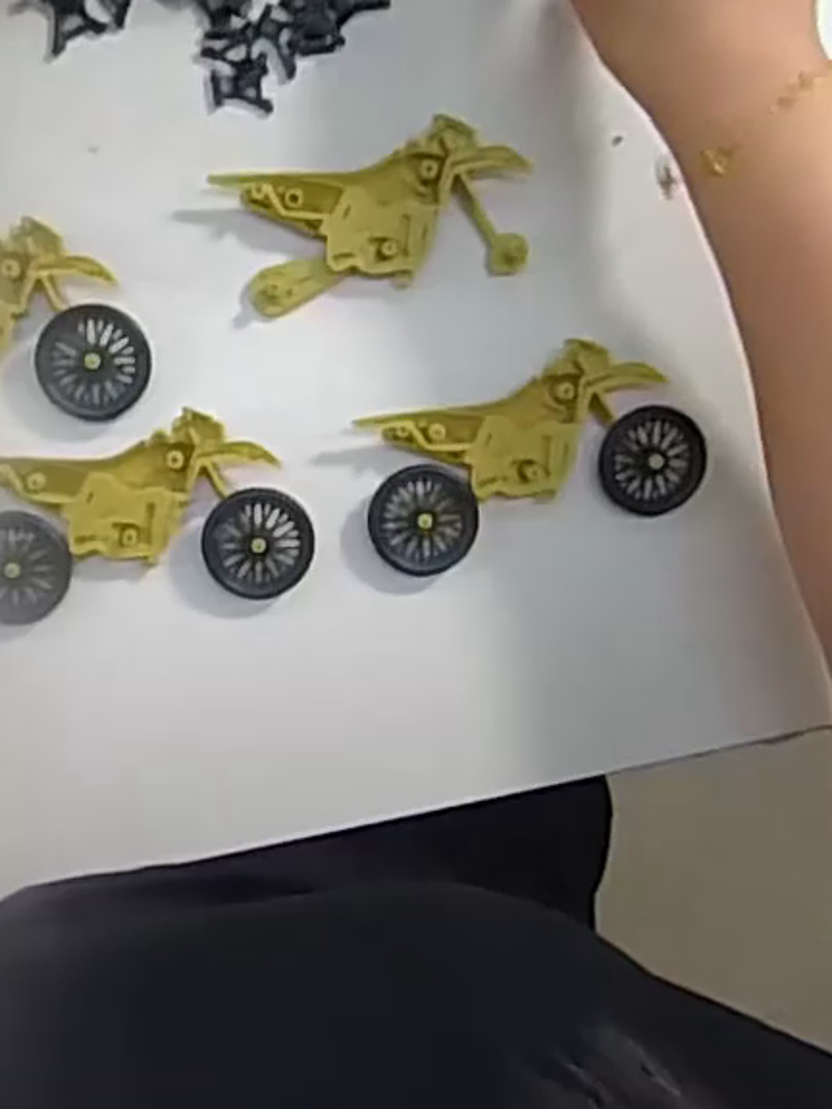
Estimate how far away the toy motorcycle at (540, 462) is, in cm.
38.8
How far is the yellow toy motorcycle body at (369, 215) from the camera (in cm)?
38.6
